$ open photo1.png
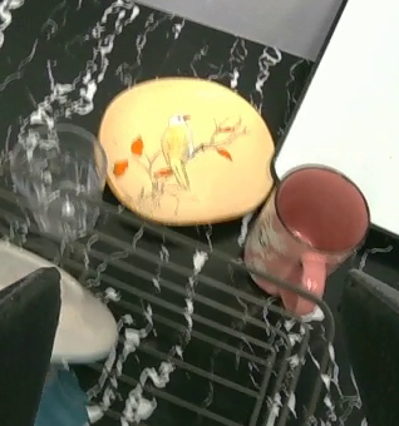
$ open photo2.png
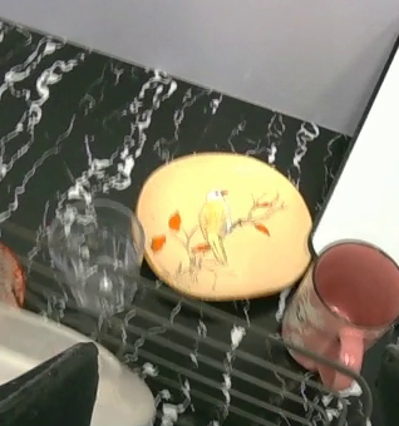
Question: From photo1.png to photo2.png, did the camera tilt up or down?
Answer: Up.

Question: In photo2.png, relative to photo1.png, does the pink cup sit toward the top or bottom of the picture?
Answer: Bottom.

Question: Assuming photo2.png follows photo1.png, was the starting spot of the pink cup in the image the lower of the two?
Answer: No.

